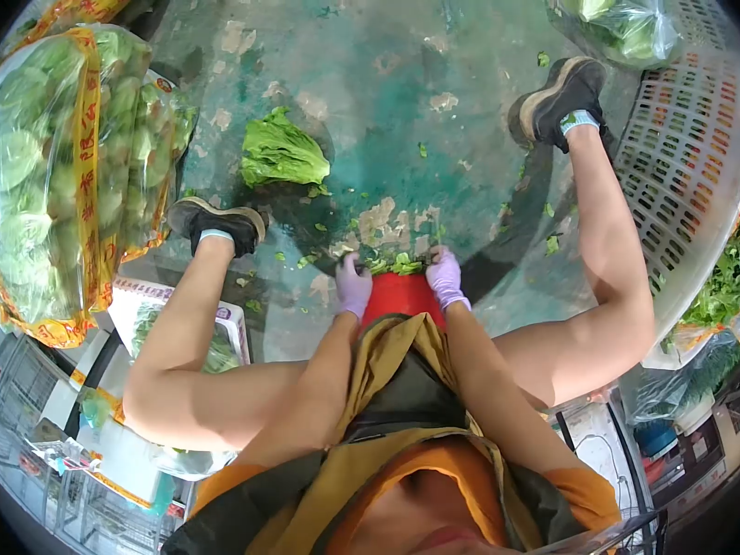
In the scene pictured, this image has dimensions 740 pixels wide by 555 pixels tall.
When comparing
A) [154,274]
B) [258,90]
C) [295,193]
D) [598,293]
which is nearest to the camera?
[598,293]

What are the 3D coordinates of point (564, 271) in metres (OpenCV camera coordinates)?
(0.542, -0.013, 0.656)

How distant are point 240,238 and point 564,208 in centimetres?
70.1

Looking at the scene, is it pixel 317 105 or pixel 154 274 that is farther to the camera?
pixel 154 274

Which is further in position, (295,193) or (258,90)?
(295,193)

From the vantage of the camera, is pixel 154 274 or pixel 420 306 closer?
pixel 420 306

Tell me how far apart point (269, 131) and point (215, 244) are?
0.742 ft

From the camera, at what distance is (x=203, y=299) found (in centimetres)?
38.9

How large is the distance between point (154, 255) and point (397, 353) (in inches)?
27.25

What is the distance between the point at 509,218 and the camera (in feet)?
1.823

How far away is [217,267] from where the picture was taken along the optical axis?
1.457ft

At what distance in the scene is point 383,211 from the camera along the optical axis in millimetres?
560

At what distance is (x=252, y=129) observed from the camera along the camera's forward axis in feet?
1.186

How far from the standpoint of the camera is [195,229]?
0.466m

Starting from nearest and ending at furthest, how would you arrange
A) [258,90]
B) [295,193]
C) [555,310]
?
[258,90]
[295,193]
[555,310]

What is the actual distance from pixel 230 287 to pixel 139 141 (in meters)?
0.474

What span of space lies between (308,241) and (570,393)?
57.4 centimetres

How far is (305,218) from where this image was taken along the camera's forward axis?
571mm

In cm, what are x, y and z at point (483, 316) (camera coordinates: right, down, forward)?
(31.1, 10.9, 73.4)

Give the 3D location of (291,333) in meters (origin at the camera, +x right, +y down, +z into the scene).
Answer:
(-0.223, 0.159, 0.776)

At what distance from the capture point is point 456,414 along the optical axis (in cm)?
37.5

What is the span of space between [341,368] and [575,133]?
1.753ft

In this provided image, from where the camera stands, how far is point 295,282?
0.673 metres
